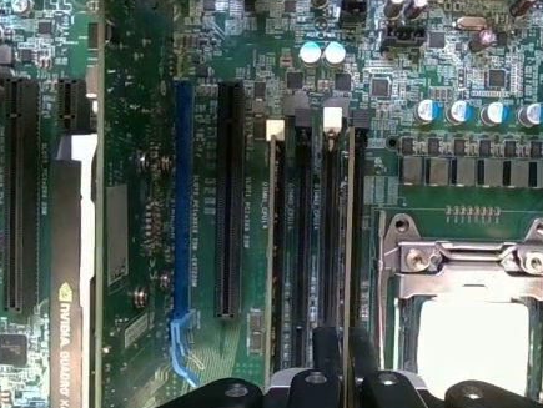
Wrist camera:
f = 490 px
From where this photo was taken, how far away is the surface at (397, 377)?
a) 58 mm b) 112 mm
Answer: b) 112 mm
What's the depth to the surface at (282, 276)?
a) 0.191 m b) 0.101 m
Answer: a) 0.191 m
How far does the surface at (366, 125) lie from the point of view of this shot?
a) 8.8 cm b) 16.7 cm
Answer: b) 16.7 cm
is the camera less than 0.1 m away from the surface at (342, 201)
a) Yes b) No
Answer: b) No
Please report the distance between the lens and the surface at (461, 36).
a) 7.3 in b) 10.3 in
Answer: a) 7.3 in
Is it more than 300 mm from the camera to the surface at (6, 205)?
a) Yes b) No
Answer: b) No
